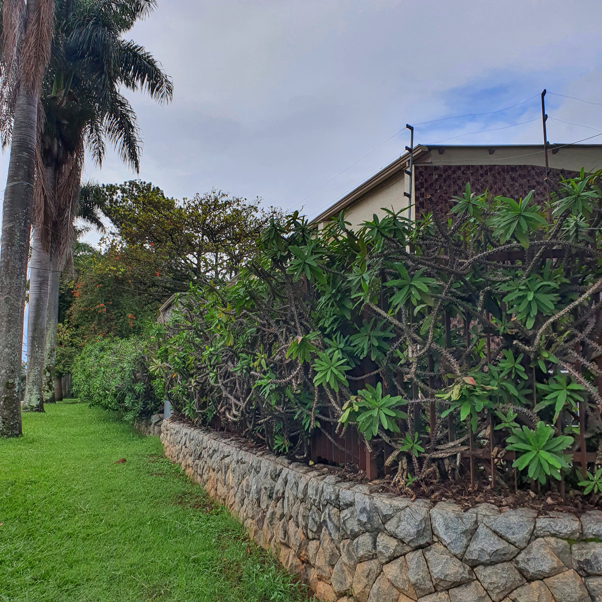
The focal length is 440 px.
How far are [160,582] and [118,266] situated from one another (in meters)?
16.7

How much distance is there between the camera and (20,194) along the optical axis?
8.57 metres

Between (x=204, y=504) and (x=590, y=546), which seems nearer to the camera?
(x=590, y=546)

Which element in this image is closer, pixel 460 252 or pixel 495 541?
pixel 495 541

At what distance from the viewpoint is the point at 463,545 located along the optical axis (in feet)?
7.50

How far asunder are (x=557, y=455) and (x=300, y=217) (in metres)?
2.27

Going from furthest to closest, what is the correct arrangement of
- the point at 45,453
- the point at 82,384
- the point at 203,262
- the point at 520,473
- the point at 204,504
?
the point at 203,262 > the point at 82,384 > the point at 45,453 > the point at 204,504 > the point at 520,473

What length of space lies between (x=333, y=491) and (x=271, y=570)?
36.2 inches

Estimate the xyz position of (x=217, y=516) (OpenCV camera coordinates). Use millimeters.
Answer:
(-902, 2312, 4680)

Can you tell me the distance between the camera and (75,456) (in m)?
7.05

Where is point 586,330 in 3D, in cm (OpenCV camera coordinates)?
(148, 15, 225)

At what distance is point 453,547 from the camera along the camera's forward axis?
2309mm

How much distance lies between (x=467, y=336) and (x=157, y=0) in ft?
49.8

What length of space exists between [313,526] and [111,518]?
2492mm

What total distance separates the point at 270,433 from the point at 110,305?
1694 centimetres

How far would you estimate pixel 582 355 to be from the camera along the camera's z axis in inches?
91.9

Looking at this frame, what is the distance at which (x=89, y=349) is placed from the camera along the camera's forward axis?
14898mm

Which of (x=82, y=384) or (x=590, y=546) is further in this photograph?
(x=82, y=384)

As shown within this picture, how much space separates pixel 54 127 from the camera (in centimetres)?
1260

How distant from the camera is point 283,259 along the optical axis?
3.46m

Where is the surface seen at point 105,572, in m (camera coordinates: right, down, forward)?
(-1.57, 2.17, 3.48)

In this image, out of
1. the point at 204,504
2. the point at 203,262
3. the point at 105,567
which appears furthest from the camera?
the point at 203,262

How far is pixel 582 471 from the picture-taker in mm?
2246
